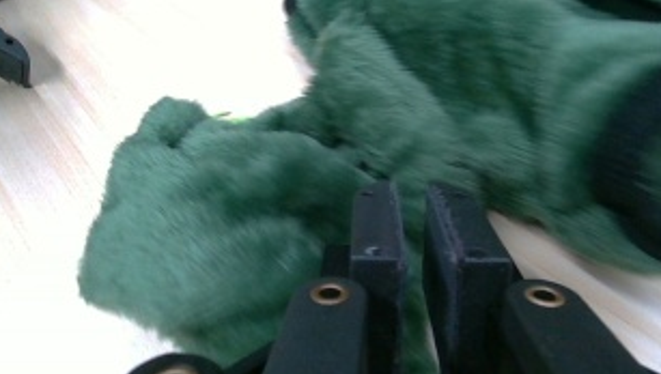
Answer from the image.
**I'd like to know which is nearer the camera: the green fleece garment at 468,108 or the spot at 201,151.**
The spot at 201,151

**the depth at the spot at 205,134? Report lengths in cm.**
12.0 centimeters

